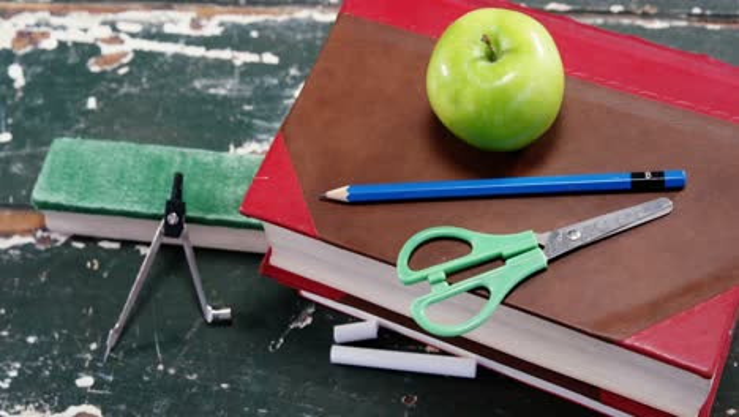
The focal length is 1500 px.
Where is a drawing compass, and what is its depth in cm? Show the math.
Position in the image: (168, 236)
Opposite edges: (105, 360), (182, 176)
Apparent size = √((182 − 105)² + (360 − 176)²) = 199 px
Physical size ≈ 10.8 cm
Distance from the camera = focal length × physical size ÷ apparent size = 1500 × 10.8 ÷ 199 = 81.4 cm
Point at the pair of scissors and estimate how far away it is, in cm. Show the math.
Position in the image: (515, 258)
Opposite edges: (405, 283), (670, 204)
Apparent size = √((670 − 405)² + (283 − 204)²) = 277 px
Physical size ≈ 13.1 cm
Distance from the camera = focal length × physical size ÷ apparent size = 1500 × 13.1 ÷ 277 = 70.9 cm
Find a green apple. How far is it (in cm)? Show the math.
Position in the image: (496, 79)
Opposite edges: (476, 10), (517, 149)
Apparent size = √((517 − 476)² + (149 − 10)²) = 145 px
Physical size ≈ 6.9 cm
Distance from the camera = focal length × physical size ÷ apparent size = 1500 × 6.9 ÷ 145 = 71.4 cm
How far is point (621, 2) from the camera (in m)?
0.927
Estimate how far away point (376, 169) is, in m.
0.746
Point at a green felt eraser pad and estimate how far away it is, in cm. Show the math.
Position in the image: (141, 188)
Opposite edges: (35, 185), (245, 191)
Apparent size = √((245 − 35)² + (191 − 185)²) = 210 px
Physical size ≈ 11.6 cm
Distance from the camera = focal length × physical size ÷ apparent size = 1500 × 11.6 ÷ 210 = 82.9 cm
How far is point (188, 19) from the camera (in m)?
0.936
